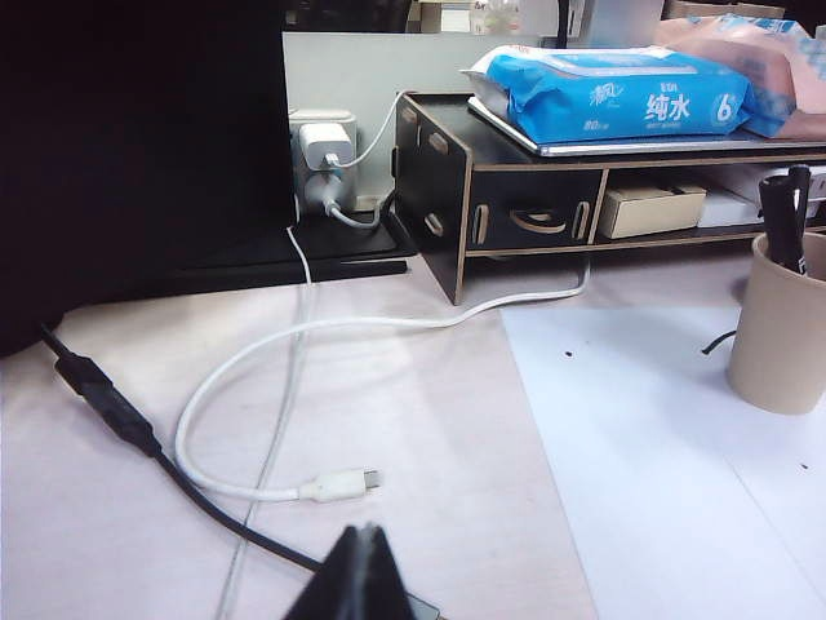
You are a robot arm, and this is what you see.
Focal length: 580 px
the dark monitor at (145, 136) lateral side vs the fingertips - left
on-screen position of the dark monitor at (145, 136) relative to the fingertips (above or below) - above
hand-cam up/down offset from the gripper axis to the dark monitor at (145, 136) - 0.5 centimeters up
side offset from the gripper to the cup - 21.5 centimeters right
